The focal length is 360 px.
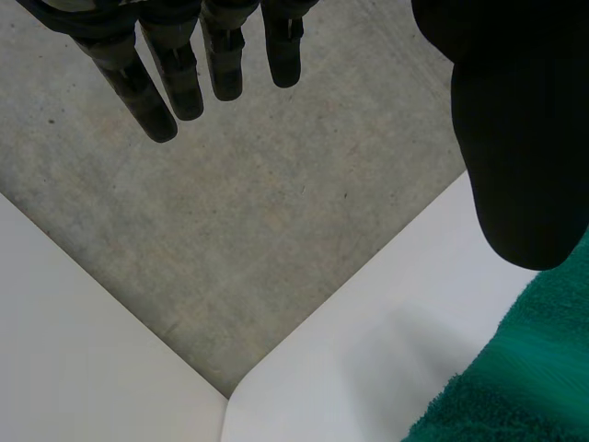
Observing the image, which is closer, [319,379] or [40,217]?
[319,379]

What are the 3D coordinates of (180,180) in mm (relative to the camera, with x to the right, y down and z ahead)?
(-165, -62, 522)

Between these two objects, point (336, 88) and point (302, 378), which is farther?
point (336, 88)

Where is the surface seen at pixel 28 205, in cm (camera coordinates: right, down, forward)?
(-38.0, -2.6, 50.9)

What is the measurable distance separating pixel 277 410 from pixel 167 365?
0.190 metres

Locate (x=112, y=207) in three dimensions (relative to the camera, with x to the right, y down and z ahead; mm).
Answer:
(-263, -24, 518)

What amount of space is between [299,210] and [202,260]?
0.164m

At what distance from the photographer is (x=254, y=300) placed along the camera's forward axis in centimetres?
56.3

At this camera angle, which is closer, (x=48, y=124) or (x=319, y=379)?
(x=319, y=379)

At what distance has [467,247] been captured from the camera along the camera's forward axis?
0.379 meters

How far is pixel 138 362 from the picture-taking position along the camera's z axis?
468mm

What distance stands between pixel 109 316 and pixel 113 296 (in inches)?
2.07

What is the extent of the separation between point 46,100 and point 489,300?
577mm

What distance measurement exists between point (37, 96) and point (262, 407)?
0.504 meters

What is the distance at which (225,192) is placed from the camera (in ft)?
1.745

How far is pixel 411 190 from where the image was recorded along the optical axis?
22.02 inches

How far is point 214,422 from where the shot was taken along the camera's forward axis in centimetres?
49.0

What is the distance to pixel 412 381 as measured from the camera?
0.284 m

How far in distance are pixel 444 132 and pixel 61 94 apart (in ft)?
1.801

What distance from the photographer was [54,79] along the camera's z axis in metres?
0.479

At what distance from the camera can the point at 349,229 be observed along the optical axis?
0.561m
